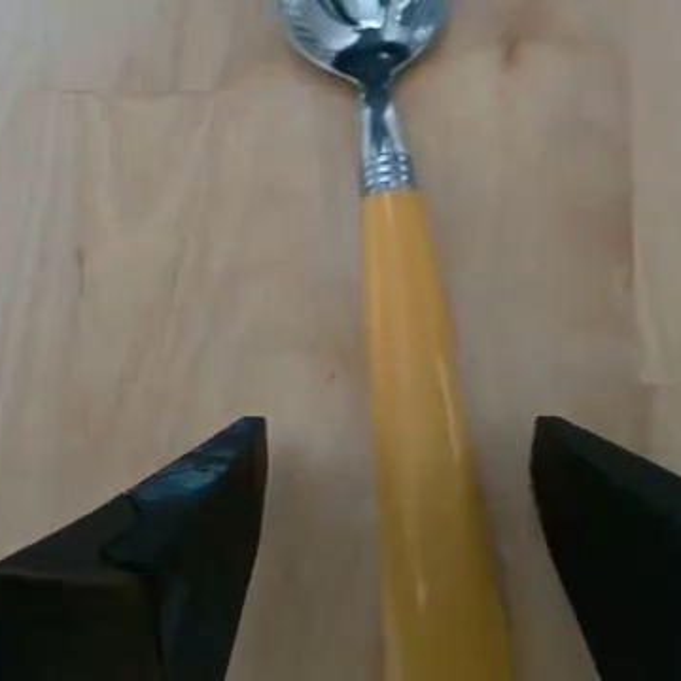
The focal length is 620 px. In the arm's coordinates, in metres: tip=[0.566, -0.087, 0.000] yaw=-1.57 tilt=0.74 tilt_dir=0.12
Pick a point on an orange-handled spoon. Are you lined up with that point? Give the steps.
Orange-handled spoon: at (413, 379)
Going straight down, the gripper lands at: (396, 455)
Offset right in the image ≈ 0.004 m
Offset up in the image ≈ 0.009 m
Image right, in the arm's axes = (cos(yaw), sin(yaw)) = (cos(-1.57), sin(-1.57)) = (0.001, -1.000)
Image up, in the arm's axes = (-sin(yaw), cos(yaw)) = (1.000, 0.001)
Move = offset right * image right + offset up * image up = 0.004 * (0.001, -1.000) + 0.009 * (1.000, 0.001) = (0.009, -0.004) m
Goal = tip + move = (0.566, -0.087) + (0.009, -0.004) = (0.575, -0.091) m
Length of the move = sqrt(0.009^2 + (-0.004)^2) = 0.010 m
Lined up (within 0.02 m)? 0.010 < 0.02, so yes
